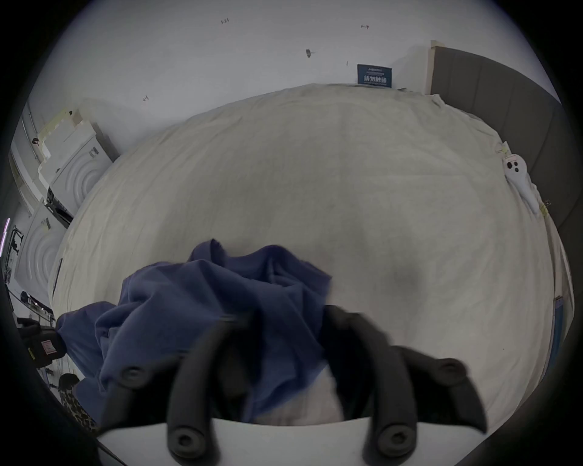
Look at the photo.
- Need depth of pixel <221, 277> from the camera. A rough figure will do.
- 12 centimeters.
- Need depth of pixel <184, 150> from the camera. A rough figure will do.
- 35 centimeters.
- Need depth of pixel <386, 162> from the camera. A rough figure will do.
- 20 centimeters.
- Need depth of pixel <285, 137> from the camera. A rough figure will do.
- 27 centimeters.
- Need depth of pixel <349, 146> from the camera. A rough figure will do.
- 23 centimeters.
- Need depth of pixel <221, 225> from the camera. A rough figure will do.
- 19 centimeters.
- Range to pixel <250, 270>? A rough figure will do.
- 14 centimeters.
